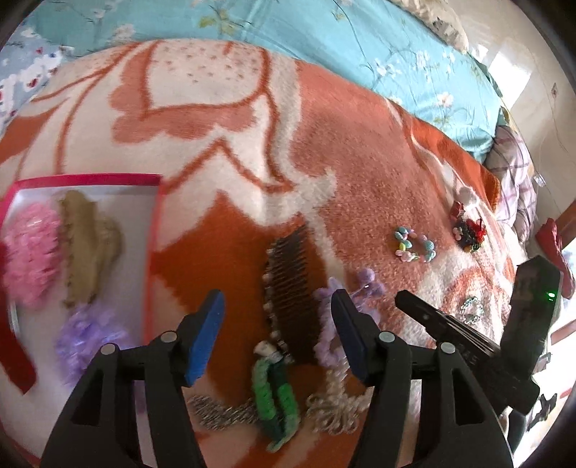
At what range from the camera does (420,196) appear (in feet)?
0.956

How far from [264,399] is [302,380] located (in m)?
0.038

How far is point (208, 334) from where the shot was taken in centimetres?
8.8

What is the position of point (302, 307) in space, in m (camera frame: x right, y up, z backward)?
(0.021, -0.060, -0.178)

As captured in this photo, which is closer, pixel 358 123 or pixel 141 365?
pixel 141 365

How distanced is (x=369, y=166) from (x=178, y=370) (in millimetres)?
325

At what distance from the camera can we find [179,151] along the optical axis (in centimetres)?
22.1

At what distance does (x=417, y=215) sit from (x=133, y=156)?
37.5 centimetres

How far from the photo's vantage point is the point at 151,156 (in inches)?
8.10

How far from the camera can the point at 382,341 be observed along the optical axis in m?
0.069

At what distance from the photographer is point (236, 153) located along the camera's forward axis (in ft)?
0.816

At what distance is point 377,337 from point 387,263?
0.175m

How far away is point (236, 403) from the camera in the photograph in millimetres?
137

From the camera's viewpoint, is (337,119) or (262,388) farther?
(337,119)

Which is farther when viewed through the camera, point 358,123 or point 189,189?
point 358,123

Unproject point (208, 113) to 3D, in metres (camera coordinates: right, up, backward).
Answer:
(-0.090, 0.162, -0.254)

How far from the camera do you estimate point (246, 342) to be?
16.5 cm
